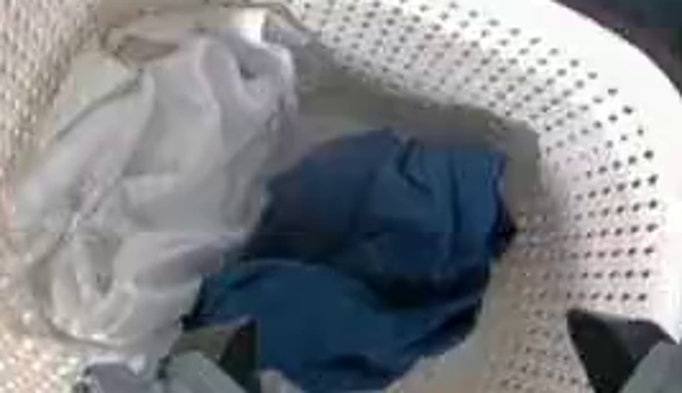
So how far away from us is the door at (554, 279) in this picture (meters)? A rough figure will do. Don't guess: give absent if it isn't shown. absent
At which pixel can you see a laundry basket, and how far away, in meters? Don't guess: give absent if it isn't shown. (591, 118), 0.47 m
